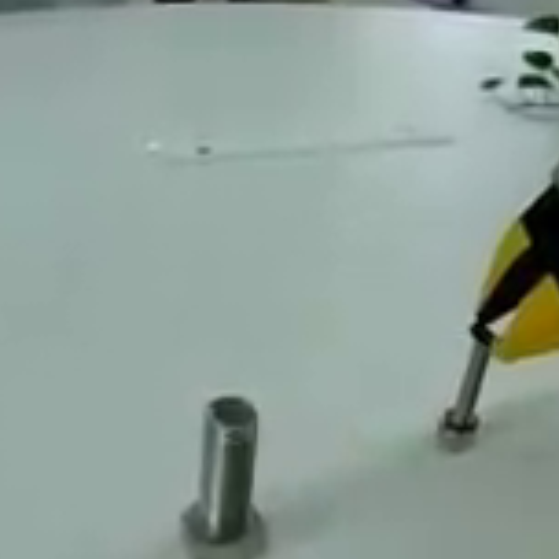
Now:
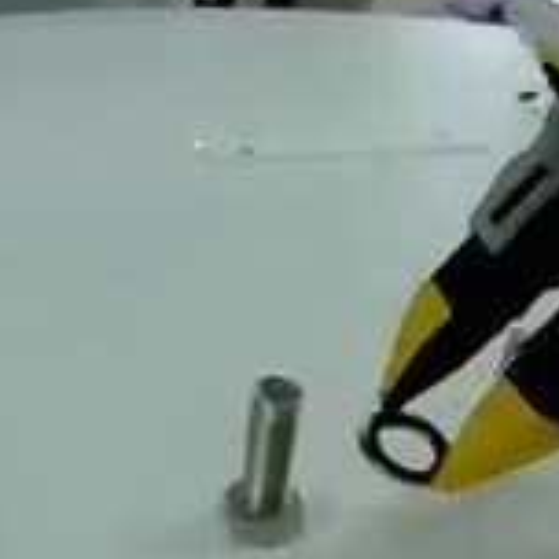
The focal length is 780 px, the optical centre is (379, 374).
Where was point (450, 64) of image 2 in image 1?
[414, 54]
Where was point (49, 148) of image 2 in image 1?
[3, 156]
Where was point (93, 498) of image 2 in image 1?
[49, 525]
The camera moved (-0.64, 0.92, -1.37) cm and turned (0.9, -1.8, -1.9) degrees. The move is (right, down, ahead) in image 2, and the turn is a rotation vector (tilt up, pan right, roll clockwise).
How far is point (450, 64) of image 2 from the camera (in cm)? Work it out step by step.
Same point in image 1: (414, 54)
Lens distortion: too large to triangulate
Estimated depth ~ 106.5 cm
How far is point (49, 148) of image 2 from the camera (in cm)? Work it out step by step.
Same point in image 1: (3, 156)
Lens distortion: too large to triangulate
Estimated depth ~ 57.5 cm
